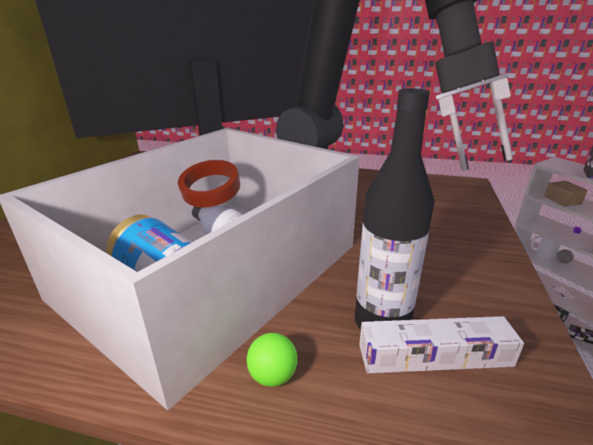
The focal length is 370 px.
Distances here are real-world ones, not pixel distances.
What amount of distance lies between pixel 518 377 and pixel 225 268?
358 mm

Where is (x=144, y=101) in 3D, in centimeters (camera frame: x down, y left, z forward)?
(-27.5, 34.7, 85.5)

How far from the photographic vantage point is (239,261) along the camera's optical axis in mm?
424

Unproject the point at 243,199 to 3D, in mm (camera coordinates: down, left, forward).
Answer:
(-50, 112, 793)

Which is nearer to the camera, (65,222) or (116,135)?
(65,222)

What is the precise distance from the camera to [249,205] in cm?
79.0

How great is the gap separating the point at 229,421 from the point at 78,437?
0.97 meters

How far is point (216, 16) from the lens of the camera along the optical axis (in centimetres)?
83.7

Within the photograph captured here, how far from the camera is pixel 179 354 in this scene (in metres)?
0.39

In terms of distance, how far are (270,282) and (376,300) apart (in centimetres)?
13.6

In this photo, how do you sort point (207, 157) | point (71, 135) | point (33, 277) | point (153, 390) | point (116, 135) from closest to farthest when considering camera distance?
point (153, 390)
point (33, 277)
point (207, 157)
point (71, 135)
point (116, 135)

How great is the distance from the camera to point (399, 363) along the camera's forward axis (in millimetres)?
432

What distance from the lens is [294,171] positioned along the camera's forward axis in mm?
677

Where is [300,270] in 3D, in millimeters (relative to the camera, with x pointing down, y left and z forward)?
(70, -6, 546)

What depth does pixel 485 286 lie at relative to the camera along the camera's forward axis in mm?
576

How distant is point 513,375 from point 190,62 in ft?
2.72

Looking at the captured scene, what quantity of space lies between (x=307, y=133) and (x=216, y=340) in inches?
16.41

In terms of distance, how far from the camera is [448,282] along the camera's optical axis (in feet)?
1.92

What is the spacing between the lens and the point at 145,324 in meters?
0.34

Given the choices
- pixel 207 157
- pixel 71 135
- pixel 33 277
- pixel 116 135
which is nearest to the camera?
pixel 33 277

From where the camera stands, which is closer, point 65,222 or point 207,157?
point 65,222

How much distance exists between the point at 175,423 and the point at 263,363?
0.354ft

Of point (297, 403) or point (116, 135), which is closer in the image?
point (297, 403)
